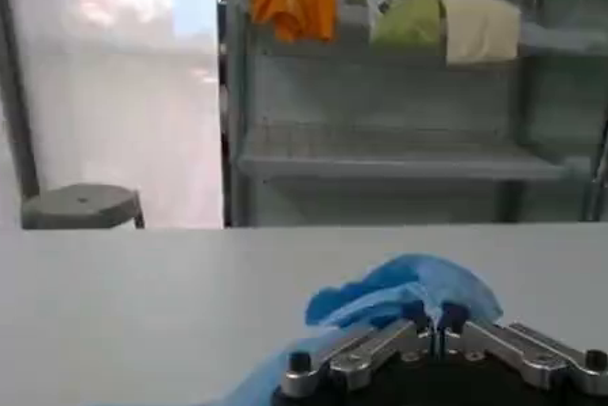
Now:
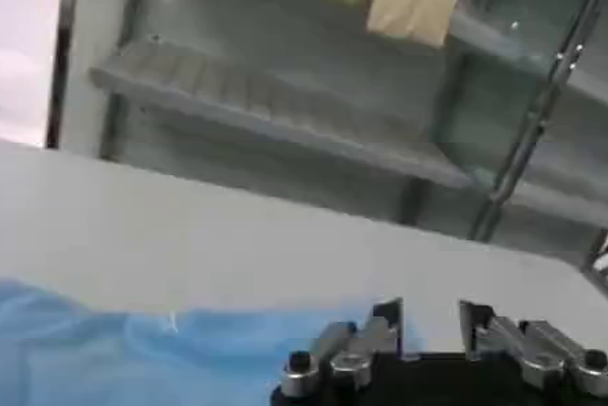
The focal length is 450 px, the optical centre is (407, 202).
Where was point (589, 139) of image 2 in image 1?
out of view
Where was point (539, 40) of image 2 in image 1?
[601, 21]
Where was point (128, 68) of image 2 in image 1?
[257, 151]
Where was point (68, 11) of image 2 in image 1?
[225, 121]
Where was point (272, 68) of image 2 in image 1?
[362, 117]
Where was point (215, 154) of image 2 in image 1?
[330, 203]
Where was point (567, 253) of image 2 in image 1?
out of view
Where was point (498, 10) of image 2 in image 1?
[549, 5]
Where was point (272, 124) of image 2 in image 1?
[386, 165]
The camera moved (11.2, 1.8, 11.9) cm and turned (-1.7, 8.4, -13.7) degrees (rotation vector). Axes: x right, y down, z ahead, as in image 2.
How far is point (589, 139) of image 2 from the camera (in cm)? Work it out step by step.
Match in image 1: out of view, so can't triangulate
Depth ~ 177.2 cm
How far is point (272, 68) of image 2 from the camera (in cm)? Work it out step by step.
Match in image 1: (362, 117)
Lens distortion: small
With the camera's turn undone = (362, 117) rotated by (1.7, -8.4, 13.7) degrees = (318, 85)
Disparity in x = 318 - 272 = 46 px
Pixels from centre = 318 - 407 = -89 px
Depth = (focal length * move right - pixels from centre * move ahead) / disparity = (450 * 11.2 - (-89) * 11.9) / 46 = (5040 - (-1059.1)) / 46 = 6099.1 / 46 = 132.6 cm
